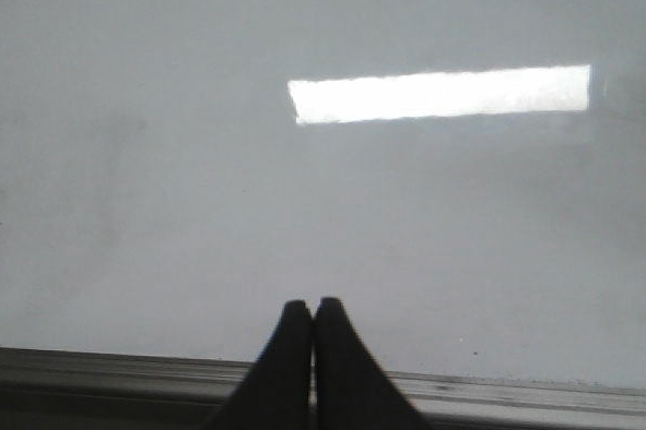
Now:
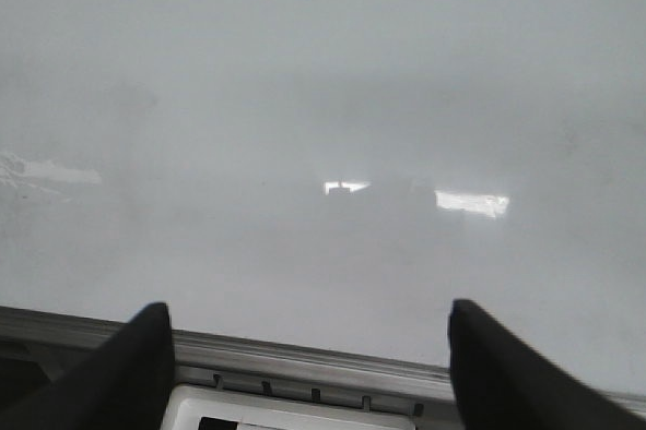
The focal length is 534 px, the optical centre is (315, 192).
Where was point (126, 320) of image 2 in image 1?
[83, 348]
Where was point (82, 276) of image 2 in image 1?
[43, 301]
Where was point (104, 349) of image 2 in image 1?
on the gripper
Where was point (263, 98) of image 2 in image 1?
[243, 113]
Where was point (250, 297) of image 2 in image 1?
[223, 308]
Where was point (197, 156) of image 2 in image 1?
[177, 169]
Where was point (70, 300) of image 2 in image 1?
[25, 330]
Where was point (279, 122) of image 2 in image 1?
[257, 132]
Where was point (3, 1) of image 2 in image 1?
[17, 54]
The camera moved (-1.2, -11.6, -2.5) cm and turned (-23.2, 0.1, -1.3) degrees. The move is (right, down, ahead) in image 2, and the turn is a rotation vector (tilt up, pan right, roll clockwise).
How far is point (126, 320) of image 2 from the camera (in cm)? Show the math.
Match in image 1: (83, 348)
Lens distortion: small
Without the rotation = (83, 348) rotated by (23.2, -0.1, 1.3) degrees = (88, 122)
Shift in y = 122 - 320 = -198 px
Pixels from centre = 122 - 192 = -70 px
Depth = (focal length * move down - pixels from centre * move ahead) / shift = (534 * (-11.6) - (-70) * (-2.5)) / (-198) = (-6194.4 - 175) / (-198) = -6369.4 / (-198) = 32.2 cm
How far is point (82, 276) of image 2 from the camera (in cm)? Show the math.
Match in image 1: (43, 301)
Lens distortion: small
Without the rotation = (43, 301) rotated by (23.2, -0.1, 1.3) degrees = (41, 75)
Shift in y = 75 - 276 = -201 px
Pixels from centre = 75 - 192 = -117 px
Depth = (focal length * move down - pixels from centre * move ahead) / shift = (534 * (-11.6) - (-117) * (-2.5)) / (-201) = (-6194.4 - 292.5) / (-201) = -6486.9 / (-201) = 32.3 cm
